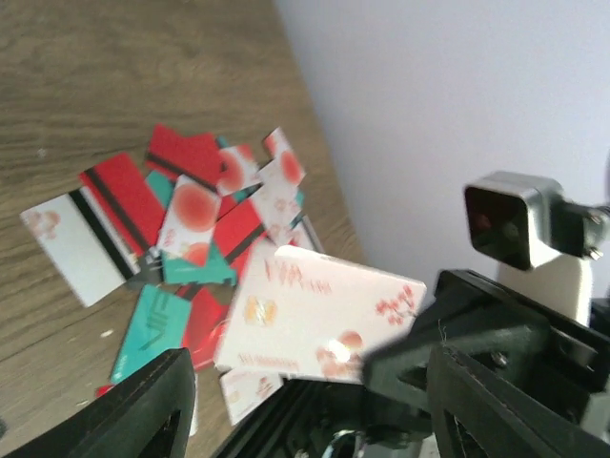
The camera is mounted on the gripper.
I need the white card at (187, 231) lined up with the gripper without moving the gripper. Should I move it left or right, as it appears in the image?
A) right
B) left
A
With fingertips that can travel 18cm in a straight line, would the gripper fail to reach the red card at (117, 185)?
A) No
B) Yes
B
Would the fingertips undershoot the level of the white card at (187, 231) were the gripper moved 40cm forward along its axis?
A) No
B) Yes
A
